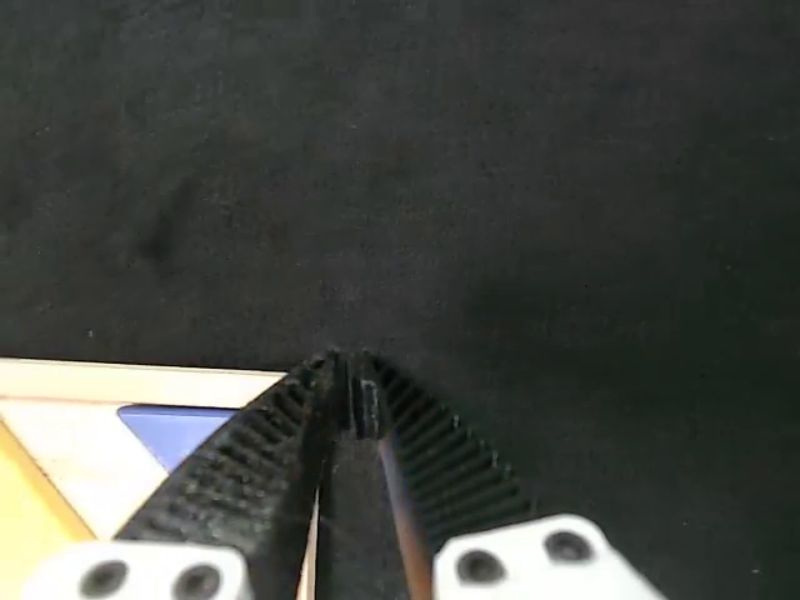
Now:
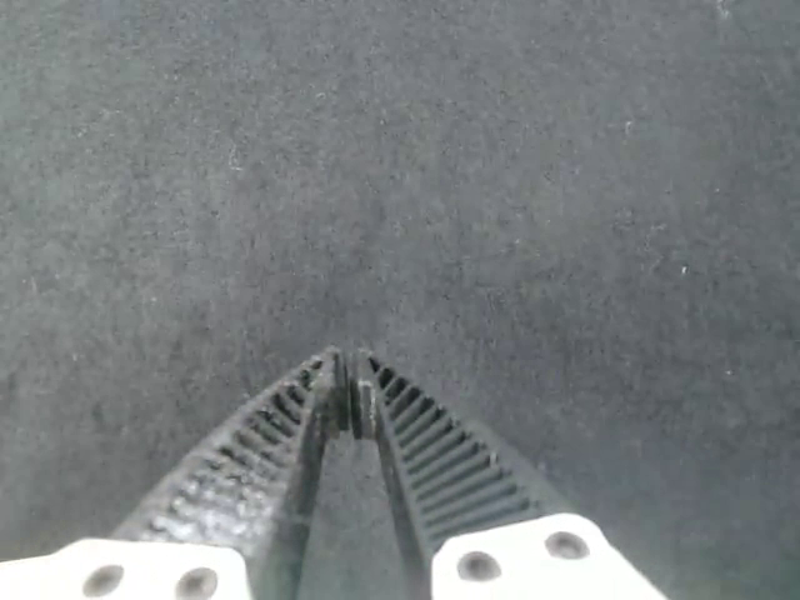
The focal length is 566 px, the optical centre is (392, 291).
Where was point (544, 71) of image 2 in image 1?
out of view
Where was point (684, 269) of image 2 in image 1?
out of view
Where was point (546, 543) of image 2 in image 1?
on the gripper
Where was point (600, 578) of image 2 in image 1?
on the gripper
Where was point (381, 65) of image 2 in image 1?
out of view
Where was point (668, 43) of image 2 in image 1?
out of view
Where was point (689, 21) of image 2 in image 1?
out of view
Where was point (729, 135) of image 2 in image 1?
out of view
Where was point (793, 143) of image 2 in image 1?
out of view
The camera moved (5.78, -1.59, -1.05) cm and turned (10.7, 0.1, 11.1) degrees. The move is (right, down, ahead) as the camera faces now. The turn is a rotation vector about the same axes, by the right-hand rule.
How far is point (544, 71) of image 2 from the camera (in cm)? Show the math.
In image 1: out of view, so can't triangulate
Depth by eye ≈ 18.7 cm
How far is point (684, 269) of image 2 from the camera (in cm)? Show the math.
In image 1: out of view, so can't triangulate
Depth by eye ≈ 17.2 cm
